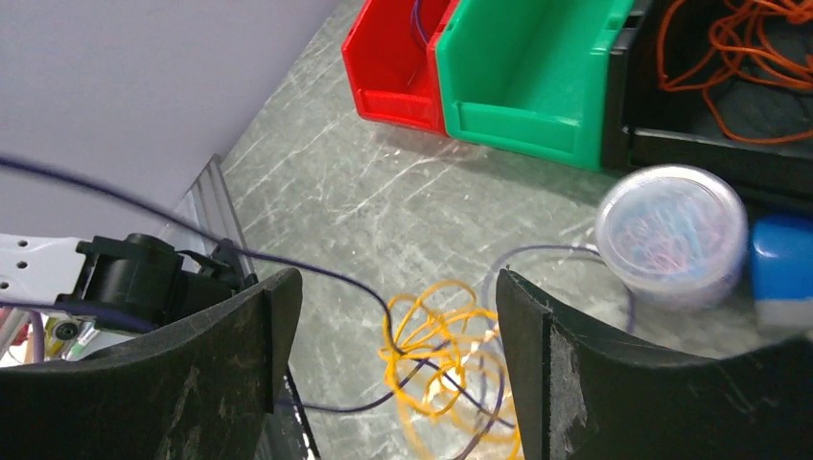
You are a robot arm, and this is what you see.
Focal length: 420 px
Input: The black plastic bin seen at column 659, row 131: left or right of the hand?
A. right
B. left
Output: A
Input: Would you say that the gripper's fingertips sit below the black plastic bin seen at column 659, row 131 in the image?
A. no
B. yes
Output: B
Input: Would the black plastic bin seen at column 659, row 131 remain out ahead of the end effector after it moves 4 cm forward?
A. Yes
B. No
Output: A
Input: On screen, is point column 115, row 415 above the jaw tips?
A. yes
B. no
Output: B
